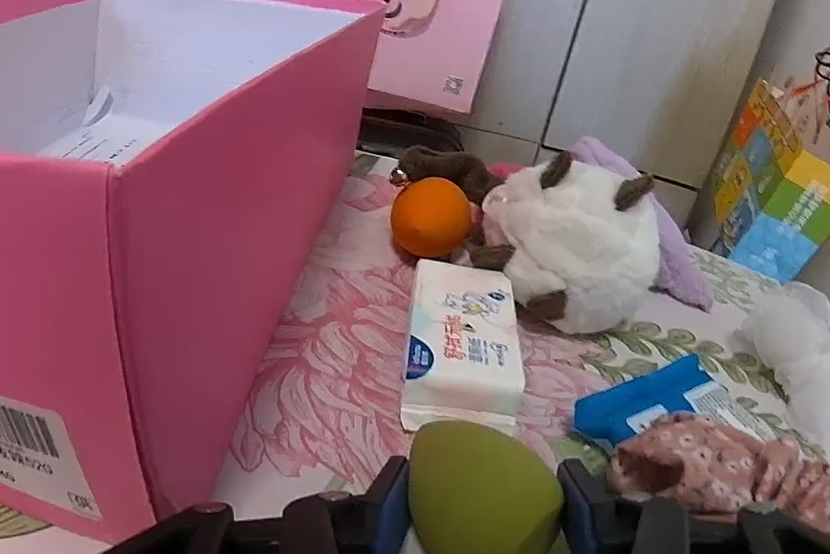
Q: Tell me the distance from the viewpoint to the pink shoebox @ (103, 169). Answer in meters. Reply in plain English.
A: The distance between the lens and the pink shoebox @ (103, 169) is 0.06 meters.
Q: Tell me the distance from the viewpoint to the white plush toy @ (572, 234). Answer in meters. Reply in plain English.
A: The distance between the lens and the white plush toy @ (572, 234) is 0.23 meters.
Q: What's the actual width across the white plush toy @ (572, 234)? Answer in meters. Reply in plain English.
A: A gripper closing on the white plush toy @ (572, 234) needs an opening of about 0.08 meters.
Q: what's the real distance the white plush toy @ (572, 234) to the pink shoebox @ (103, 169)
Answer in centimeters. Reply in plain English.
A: The estimated distance from the pink shoebox @ (103, 169) to the white plush toy @ (572, 234) is 19 centimeters.
